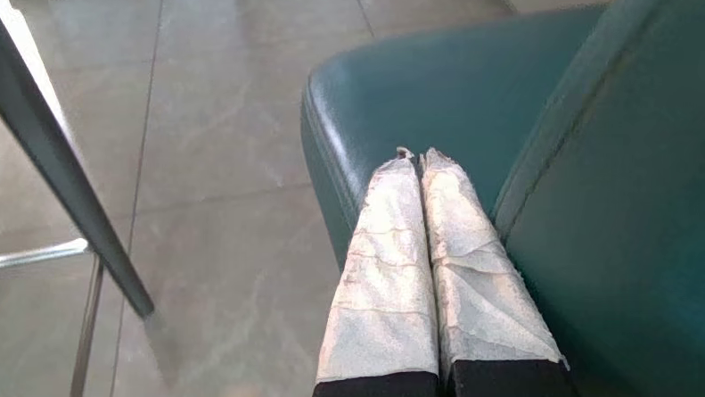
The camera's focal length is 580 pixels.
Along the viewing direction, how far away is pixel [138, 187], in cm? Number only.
128.3
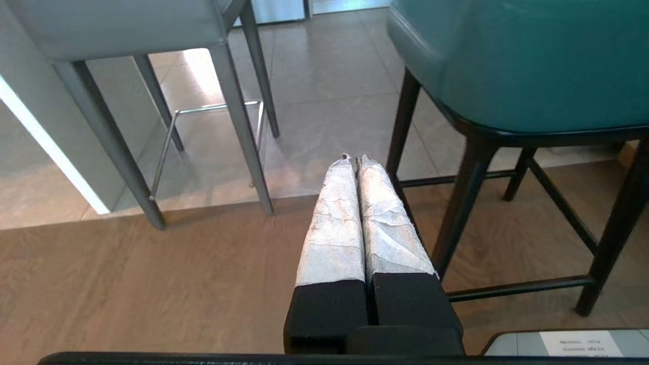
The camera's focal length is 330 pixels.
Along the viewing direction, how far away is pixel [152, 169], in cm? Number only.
129.8
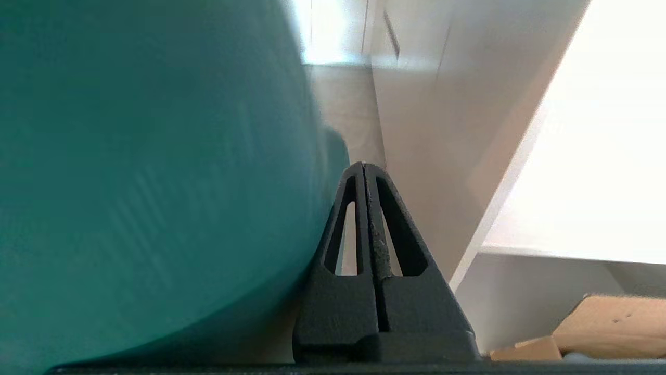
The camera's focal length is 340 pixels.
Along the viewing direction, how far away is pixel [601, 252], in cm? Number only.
48.1
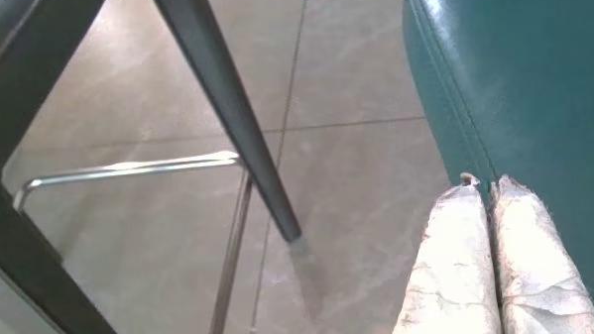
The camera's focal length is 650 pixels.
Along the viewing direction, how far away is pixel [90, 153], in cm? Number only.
134.6
